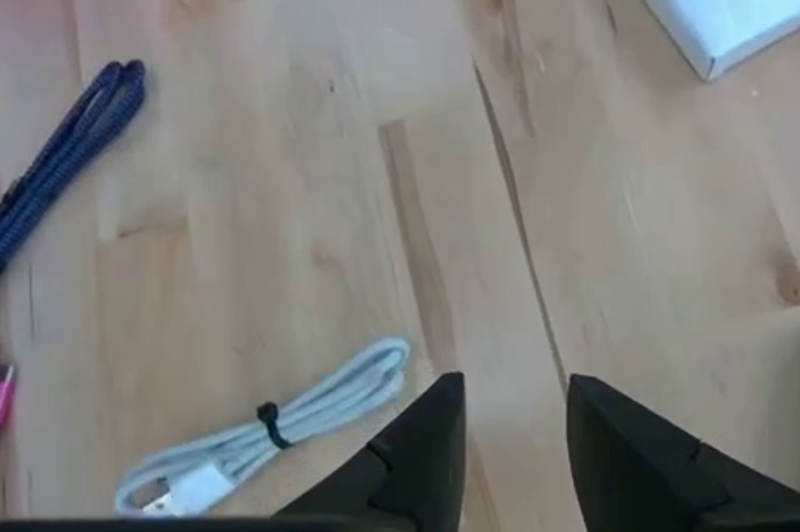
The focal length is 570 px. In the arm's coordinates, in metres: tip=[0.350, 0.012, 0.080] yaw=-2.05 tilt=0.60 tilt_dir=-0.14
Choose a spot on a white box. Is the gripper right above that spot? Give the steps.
White box: at (723, 28)
Going straight down, the gripper lands at: (559, 411)
Gap right in the image ≈ 0.061 m
Gap up in the image ≈ 0.130 m
Image right, in the arm's axes = (cos(yaw), sin(yaw)) = (cos(-2.05), sin(-2.05)) = (-0.461, -0.887)
Image up, in the arm's axes = (-sin(yaw), cos(yaw)) = (0.887, -0.461)
Move = gap right × image right + gap up × image up = 0.061 × (-0.461, -0.887) + 0.130 × (0.887, -0.461) = (0.087, -0.114) m
Goal = tip + move = (0.350, 0.012) + (0.087, -0.114) = (0.437, -0.102) m
Distance to move = √(0.087² + (-0.114)²) = 0.143 m
Lined up (within 0.02 m)? 0.143 ≥ 0.02, so no
